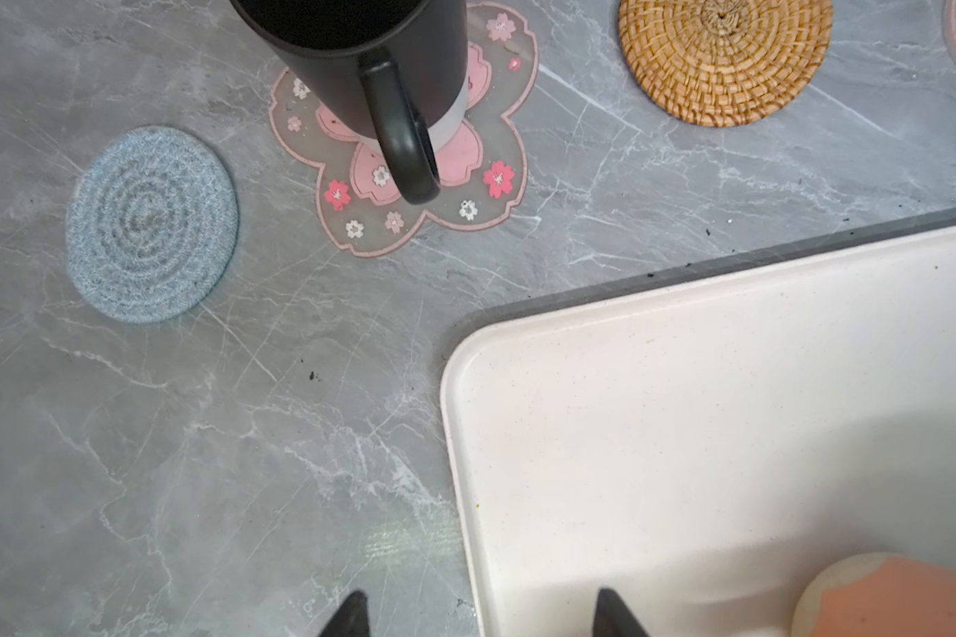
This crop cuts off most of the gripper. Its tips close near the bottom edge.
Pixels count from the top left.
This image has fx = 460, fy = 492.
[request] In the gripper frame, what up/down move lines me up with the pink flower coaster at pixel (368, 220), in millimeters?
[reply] Up by 34 millimetres.
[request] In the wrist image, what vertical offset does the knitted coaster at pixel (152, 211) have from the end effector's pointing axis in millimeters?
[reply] Up by 36 millimetres.
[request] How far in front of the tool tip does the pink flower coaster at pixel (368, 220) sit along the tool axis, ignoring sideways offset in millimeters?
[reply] ~203 millimetres.
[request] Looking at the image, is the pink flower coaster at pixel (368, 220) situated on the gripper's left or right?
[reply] Left.
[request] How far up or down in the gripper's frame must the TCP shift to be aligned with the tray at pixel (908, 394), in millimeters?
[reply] Down by 31 millimetres.
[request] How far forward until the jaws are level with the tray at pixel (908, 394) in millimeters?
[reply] ~131 millimetres.
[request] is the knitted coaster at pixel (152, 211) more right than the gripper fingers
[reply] Nope.
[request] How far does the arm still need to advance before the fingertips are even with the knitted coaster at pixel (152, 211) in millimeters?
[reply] ~214 millimetres.
